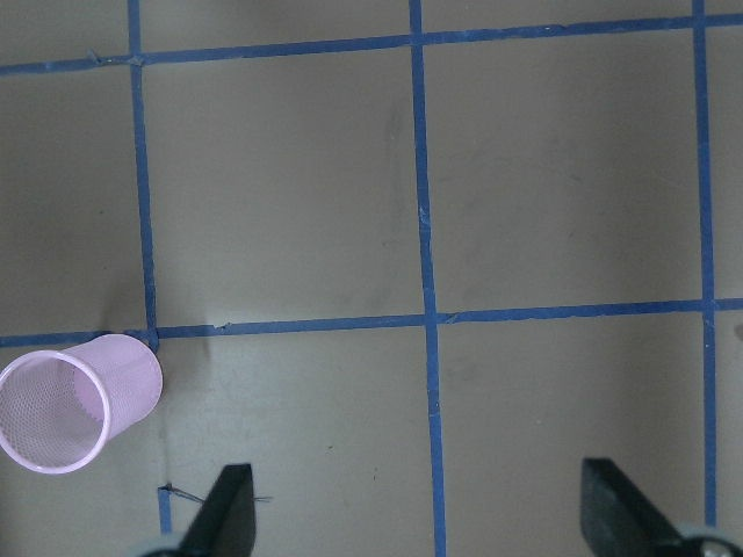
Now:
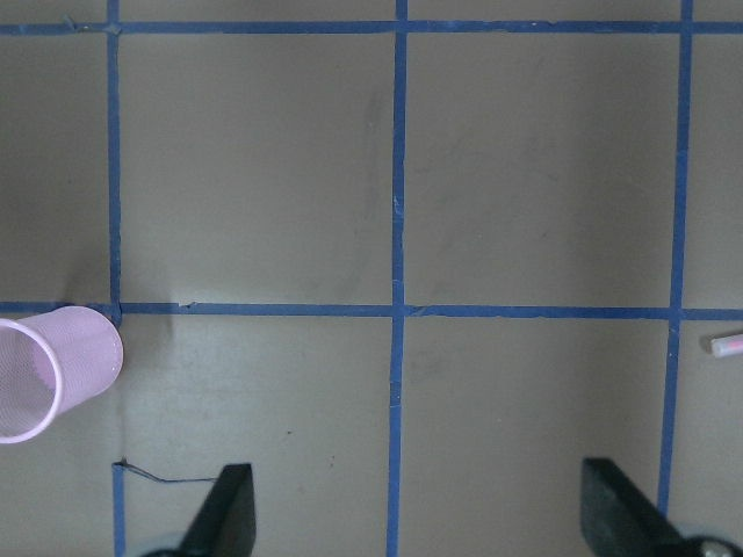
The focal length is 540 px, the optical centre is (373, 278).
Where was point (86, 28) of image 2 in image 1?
[110, 61]
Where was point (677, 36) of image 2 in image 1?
[690, 31]
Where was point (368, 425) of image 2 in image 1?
[408, 435]
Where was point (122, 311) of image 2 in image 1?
[159, 336]
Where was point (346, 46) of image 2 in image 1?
[364, 63]
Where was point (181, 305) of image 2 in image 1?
[217, 327]
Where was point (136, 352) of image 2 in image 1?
[175, 376]
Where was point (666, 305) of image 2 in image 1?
[699, 297]
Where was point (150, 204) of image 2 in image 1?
[181, 230]
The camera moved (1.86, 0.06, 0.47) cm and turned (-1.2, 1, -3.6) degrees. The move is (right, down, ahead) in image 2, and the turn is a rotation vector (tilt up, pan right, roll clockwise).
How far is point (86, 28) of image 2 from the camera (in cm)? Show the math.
Match in image 1: (110, 61)
Lens distortion: small
With the camera's turn undone = (110, 61) rotated by (1.2, -1, 3.6) degrees = (111, 29)
Parallax in x = 111 - 86 = 25 px
Pixels from centre = 111 - 373 = -262 px
Depth = (focal length × move right - pixels from centre × move ahead) / parallax = (540 × 1.86 - (-262) × 0.47) / 25 = (1004.4 - (-123.14)) / 25 = 1127.54 / 25 = 45.1 cm
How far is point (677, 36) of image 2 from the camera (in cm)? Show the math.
Match in image 1: (690, 31)
Lens distortion: small
With the camera's turn undone = (690, 31) rotated by (1.2, -1, 3.6) degrees = (696, 40)
Parallax in x = 696 - 677 = 19 px
Pixels from centre = 696 - 373 = 323 px
Depth = (focal length × move right - pixels from centre × move ahead) / parallax = (540 × 1.86 - 323 × 0.47) / 19 = (1004.4 - 151.81) / 19 = 852.59 / 19 = 44.9 cm
